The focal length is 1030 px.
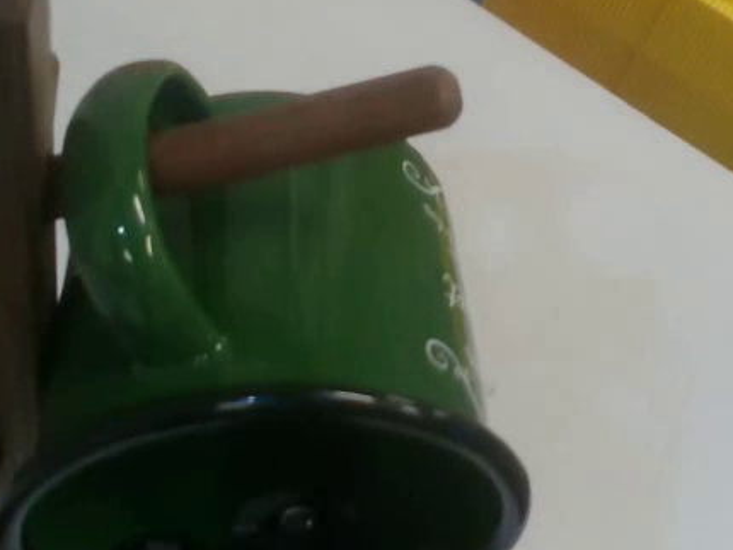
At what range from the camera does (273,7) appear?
1.870ft

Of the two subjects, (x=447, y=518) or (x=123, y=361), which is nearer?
(x=123, y=361)

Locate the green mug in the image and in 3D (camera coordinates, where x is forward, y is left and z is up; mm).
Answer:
(273,320), at (158, 14, -7)

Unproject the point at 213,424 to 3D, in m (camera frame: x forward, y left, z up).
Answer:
(0.150, 0.022, -0.022)

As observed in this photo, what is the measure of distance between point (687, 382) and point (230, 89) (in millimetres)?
271

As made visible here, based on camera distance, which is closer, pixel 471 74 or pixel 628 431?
pixel 628 431

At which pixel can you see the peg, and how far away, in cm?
[304,130], 14.3 cm

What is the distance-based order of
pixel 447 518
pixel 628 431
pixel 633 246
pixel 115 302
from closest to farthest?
pixel 115 302
pixel 447 518
pixel 628 431
pixel 633 246

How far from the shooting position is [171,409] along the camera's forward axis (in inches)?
5.83

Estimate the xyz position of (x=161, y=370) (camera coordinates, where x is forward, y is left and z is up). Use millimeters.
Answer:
(153, 30, -14)

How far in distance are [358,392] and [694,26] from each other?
77.4cm

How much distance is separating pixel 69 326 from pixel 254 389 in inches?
1.68

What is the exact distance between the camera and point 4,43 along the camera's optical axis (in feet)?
0.389

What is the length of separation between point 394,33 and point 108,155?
1.481ft

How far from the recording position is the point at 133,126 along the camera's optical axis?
5.92 inches

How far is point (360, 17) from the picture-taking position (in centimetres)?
58.0

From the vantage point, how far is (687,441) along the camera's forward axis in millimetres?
475

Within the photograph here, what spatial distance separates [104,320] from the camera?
15.2 centimetres

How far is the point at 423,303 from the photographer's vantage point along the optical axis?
0.568 ft
